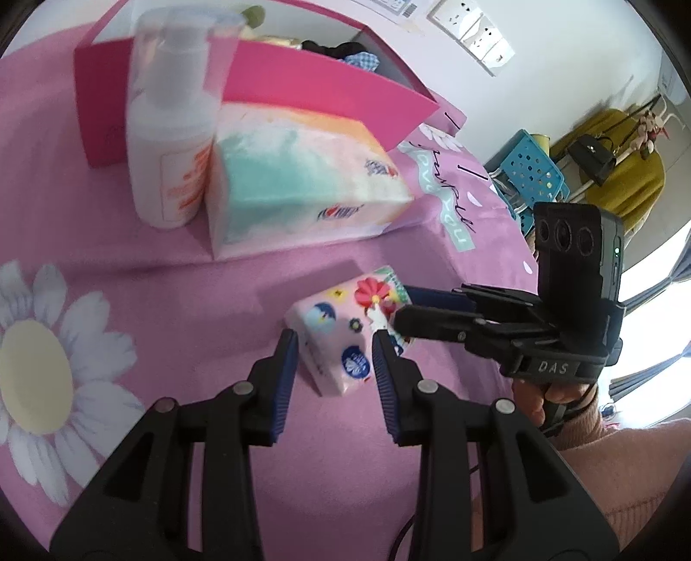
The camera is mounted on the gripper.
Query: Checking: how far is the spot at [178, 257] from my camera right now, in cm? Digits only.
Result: 12.6
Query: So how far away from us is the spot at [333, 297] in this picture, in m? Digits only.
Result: 0.135
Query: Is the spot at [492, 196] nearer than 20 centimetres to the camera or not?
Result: nope
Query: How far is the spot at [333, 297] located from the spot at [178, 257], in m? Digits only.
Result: 0.087
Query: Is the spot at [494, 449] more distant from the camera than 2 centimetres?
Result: yep
